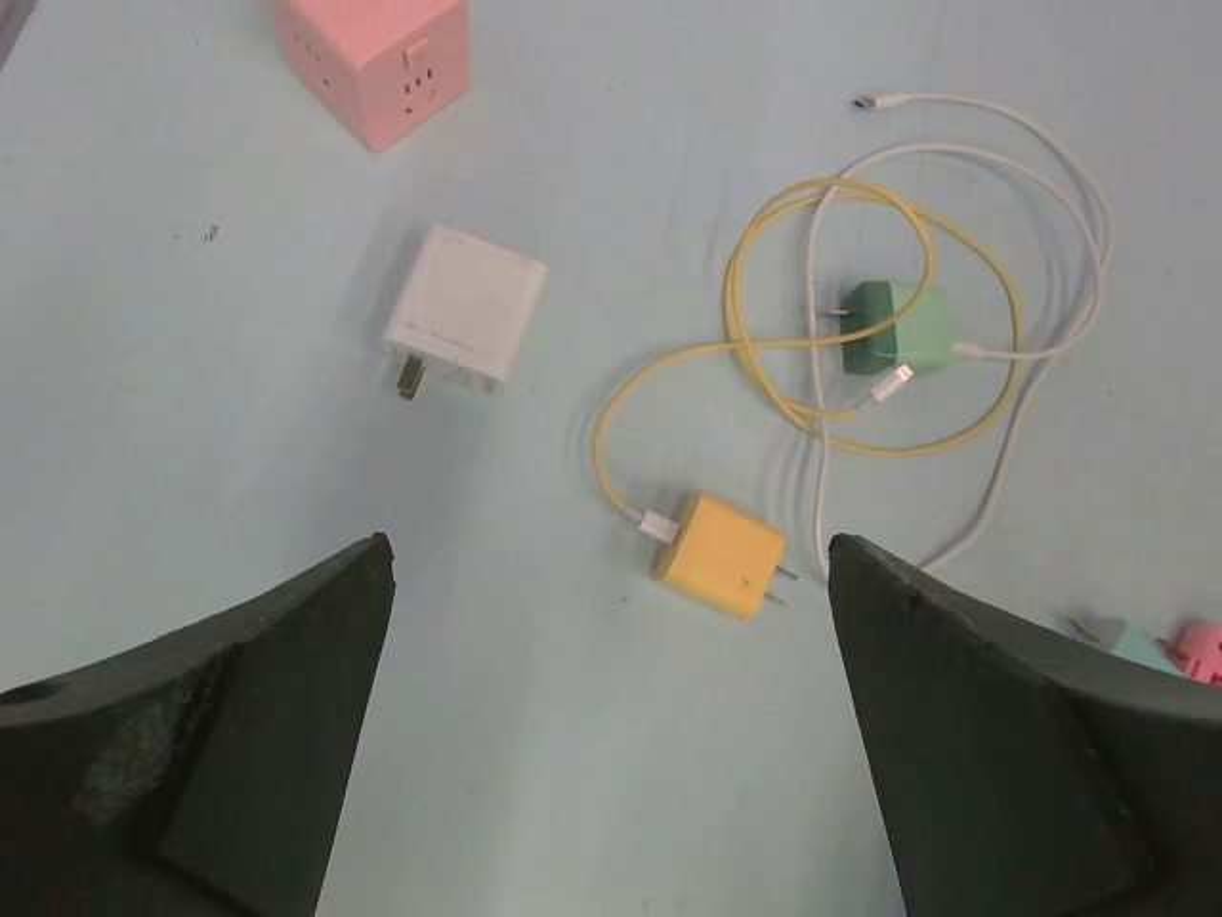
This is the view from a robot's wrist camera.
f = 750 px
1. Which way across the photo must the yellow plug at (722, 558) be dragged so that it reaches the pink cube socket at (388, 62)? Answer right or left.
left
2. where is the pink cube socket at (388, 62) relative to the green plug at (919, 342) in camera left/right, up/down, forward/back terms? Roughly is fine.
left 0.23 m, up 0.11 m, back 0.05 m
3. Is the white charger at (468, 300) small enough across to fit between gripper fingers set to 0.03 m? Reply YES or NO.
NO
